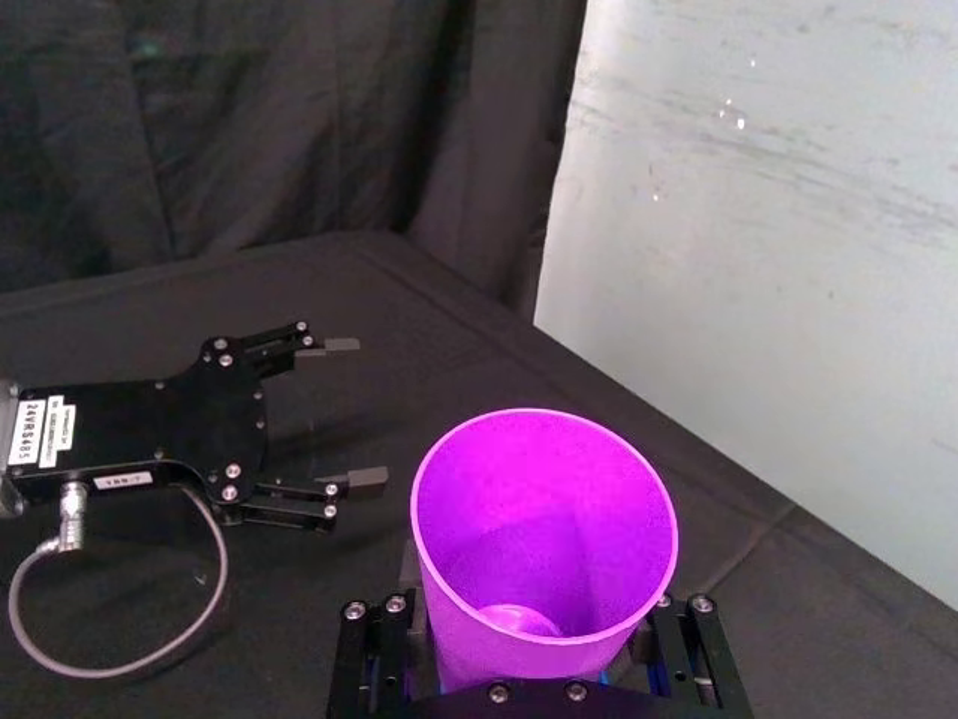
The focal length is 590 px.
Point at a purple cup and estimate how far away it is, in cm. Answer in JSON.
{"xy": [547, 532], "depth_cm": 17.2}
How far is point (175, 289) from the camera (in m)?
0.60
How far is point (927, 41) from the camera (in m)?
0.50
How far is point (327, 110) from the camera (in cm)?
65.7
